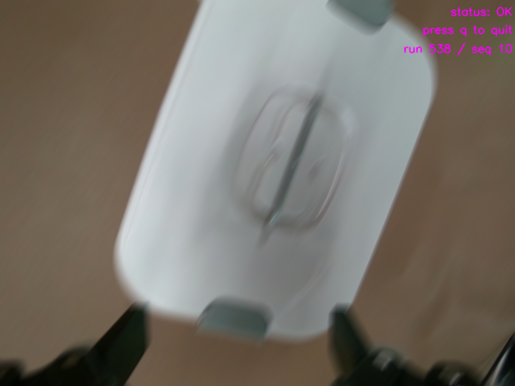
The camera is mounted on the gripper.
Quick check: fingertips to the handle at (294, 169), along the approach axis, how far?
125 millimetres.
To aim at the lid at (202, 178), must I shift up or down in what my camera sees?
Up.
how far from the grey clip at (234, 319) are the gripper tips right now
123 millimetres.
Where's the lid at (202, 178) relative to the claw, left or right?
Left.
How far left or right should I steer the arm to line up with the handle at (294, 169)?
Right: 41 millimetres.
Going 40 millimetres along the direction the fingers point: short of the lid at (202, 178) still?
Yes.
